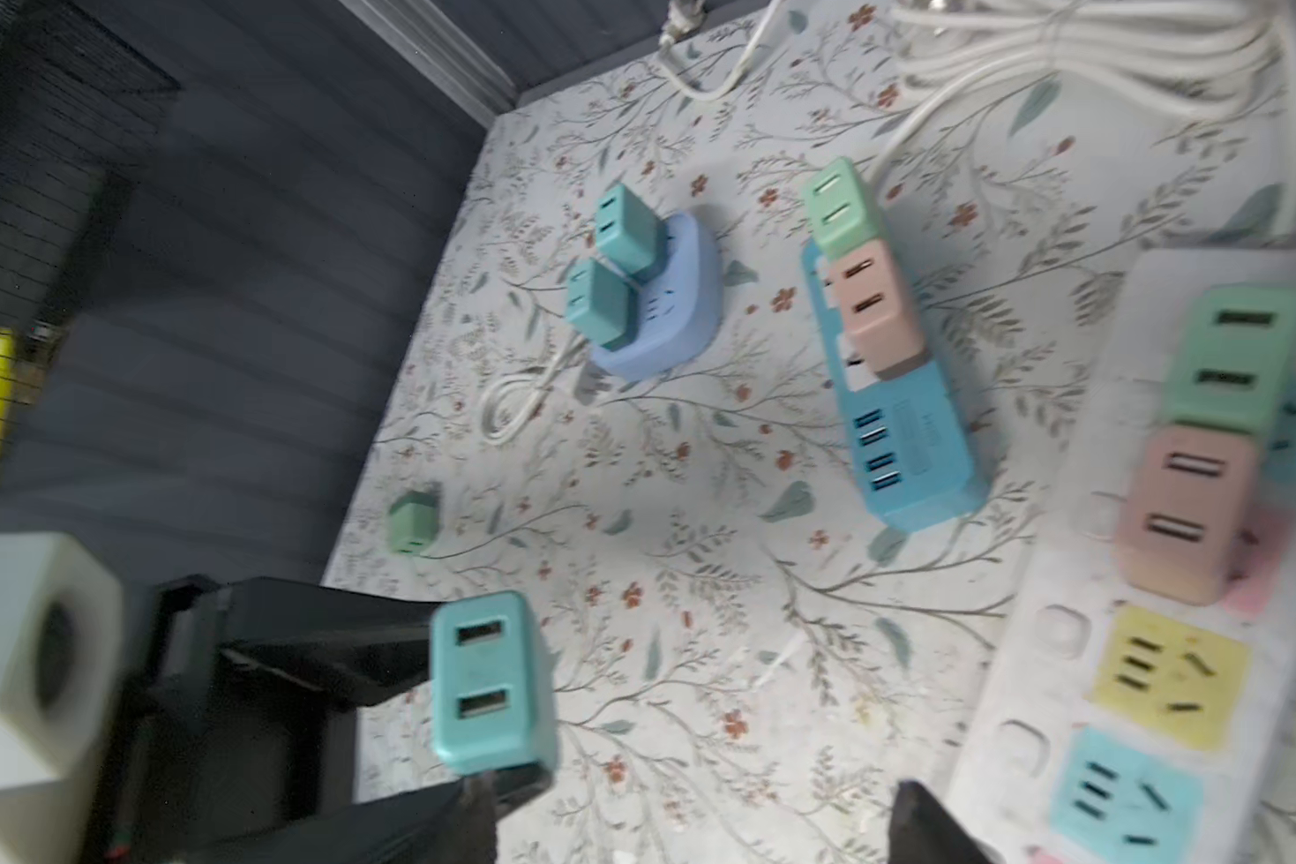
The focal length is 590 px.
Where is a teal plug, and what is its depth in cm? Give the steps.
Position in the image: (626, 225)
Edge pixels: (607, 258), (651, 210)
Apparent size = sqrt((651 - 607)^2 + (258 - 210)^2) = 65 px
Real size: about 4.4 cm
Depth = focal length * real size / apparent size = 590 * 4.4 / 65 = 39.9 cm
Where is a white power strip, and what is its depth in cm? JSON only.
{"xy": [1037, 714], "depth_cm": 21.1}
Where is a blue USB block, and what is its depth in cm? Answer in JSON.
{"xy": [490, 666], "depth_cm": 15.5}
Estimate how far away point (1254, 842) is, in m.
0.192
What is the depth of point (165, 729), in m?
0.148
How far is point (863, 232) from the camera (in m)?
0.263
